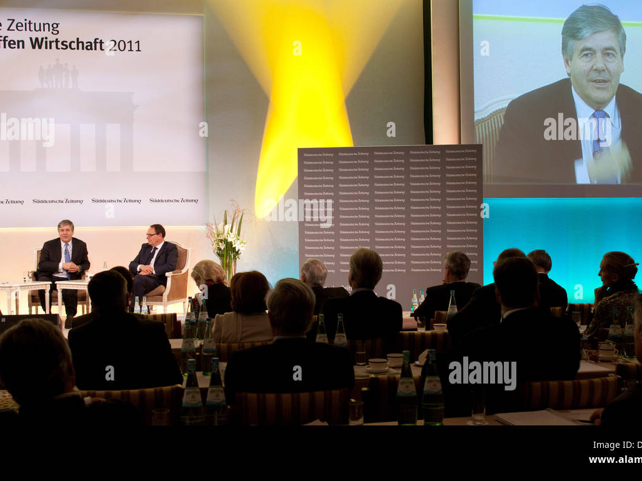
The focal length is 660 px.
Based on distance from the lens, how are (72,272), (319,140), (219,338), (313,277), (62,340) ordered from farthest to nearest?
1. (319,140)
2. (72,272)
3. (313,277)
4. (219,338)
5. (62,340)

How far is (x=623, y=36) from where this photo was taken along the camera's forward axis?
8.72 metres

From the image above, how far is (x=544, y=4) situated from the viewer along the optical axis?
8574 mm

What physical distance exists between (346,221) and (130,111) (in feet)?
10.4

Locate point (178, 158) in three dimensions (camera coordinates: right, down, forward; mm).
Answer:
(-1855, -1061, 8495)

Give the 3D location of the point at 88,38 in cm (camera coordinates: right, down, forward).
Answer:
(-296, -258, 828)

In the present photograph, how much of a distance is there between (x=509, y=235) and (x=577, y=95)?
6.52 feet

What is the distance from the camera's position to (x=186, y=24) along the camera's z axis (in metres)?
8.49

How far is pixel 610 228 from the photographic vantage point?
8.90 m

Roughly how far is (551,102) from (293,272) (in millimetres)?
3988

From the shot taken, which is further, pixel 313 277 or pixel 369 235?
pixel 369 235

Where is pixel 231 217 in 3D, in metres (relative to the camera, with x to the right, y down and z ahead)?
(-1.18, -0.30, 8.60)

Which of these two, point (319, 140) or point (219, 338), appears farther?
point (319, 140)

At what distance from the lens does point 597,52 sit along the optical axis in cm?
868

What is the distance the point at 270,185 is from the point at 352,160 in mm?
1510

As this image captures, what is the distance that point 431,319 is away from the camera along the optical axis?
4730mm

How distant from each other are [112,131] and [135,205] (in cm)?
98

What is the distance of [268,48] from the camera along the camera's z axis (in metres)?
8.71

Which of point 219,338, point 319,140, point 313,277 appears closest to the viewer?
point 219,338

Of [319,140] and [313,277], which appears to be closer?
[313,277]

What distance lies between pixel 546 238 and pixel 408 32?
333 cm

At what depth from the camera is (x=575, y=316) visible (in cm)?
406

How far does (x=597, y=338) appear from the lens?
3.87 meters
